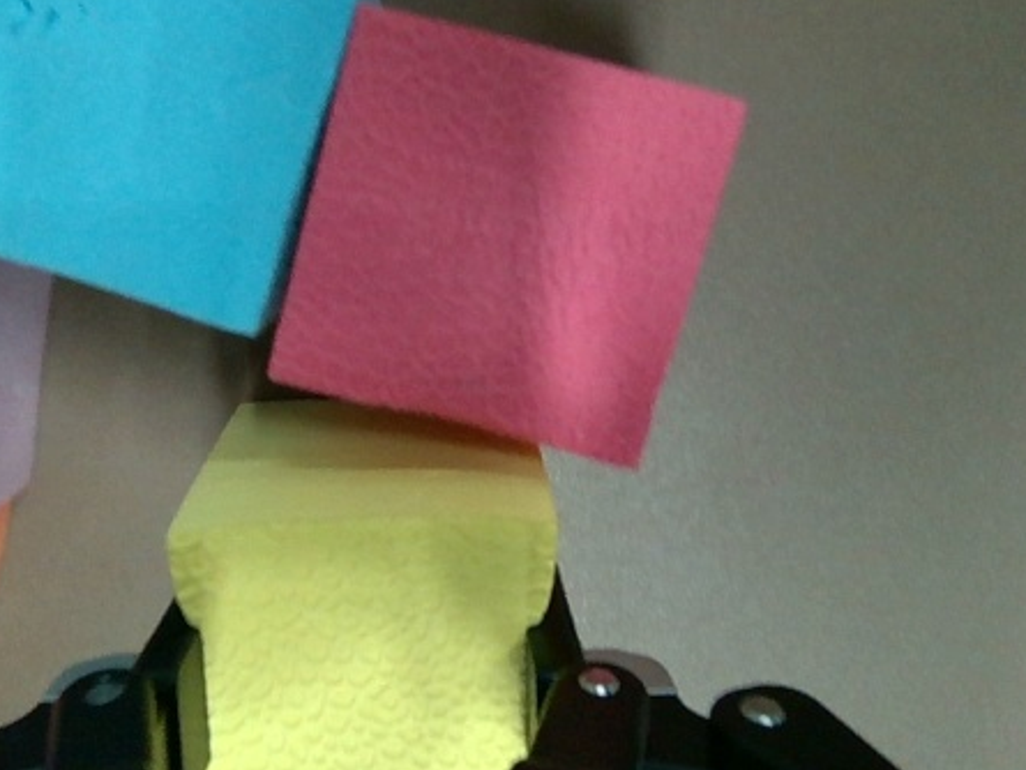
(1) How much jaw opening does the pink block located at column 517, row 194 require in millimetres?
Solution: 59
